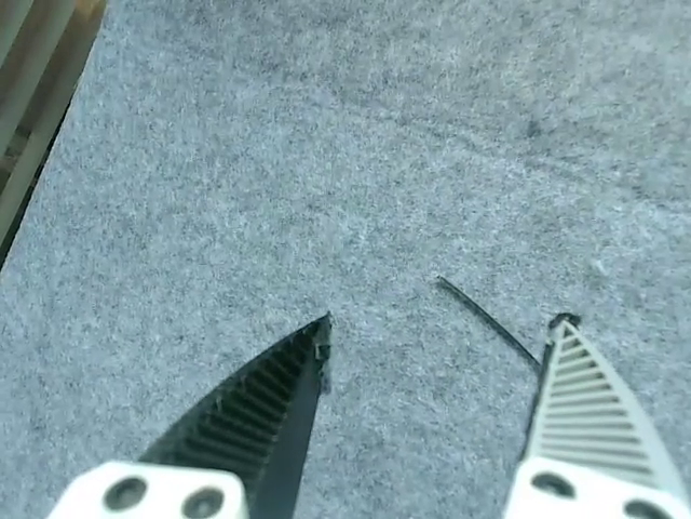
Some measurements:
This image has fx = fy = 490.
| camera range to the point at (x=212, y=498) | 3.0 inches |
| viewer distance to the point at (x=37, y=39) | 11.9 inches |
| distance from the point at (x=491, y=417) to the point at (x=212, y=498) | 5.1 inches |
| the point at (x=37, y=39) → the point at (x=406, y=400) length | 12.2 inches |
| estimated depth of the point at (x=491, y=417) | 7.0 inches |
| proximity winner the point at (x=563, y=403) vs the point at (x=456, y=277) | the point at (x=563, y=403) |
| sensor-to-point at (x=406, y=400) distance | 7.6 inches |
